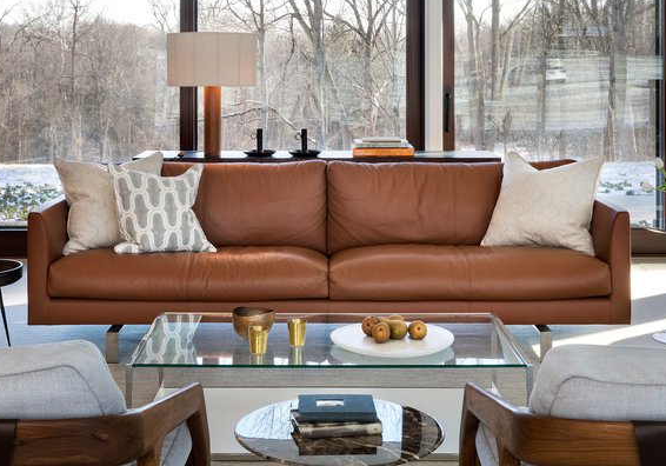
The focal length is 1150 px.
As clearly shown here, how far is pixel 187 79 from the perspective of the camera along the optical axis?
19.9ft

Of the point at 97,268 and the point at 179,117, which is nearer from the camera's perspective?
the point at 97,268

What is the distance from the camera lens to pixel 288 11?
7375mm

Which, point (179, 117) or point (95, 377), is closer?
point (95, 377)

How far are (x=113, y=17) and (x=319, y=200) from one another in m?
2.78

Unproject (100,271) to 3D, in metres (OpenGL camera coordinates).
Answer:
(-0.96, -0.16, -4.82)

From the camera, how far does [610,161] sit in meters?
7.48

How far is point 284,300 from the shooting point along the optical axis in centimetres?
483

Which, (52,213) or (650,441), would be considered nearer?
(650,441)

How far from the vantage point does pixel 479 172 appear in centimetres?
535

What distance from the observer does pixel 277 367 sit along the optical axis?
313 centimetres

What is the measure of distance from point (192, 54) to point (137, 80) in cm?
153

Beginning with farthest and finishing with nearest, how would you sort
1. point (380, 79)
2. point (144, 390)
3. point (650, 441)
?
point (380, 79) → point (144, 390) → point (650, 441)

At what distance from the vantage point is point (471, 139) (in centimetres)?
745

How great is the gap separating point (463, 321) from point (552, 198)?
4.75ft

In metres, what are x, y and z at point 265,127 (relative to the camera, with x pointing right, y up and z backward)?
(-0.44, 0.68, -7.45)

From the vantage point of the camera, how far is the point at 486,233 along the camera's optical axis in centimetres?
520

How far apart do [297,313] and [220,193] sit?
57.4 inches

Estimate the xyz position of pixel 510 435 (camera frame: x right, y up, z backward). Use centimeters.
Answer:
(31, -35, -200)

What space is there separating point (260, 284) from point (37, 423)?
287 centimetres

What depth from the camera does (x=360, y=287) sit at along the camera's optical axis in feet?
15.9

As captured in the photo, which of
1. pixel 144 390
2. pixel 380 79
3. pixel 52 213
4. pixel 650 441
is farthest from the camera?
pixel 380 79

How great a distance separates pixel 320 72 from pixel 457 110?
0.92 m
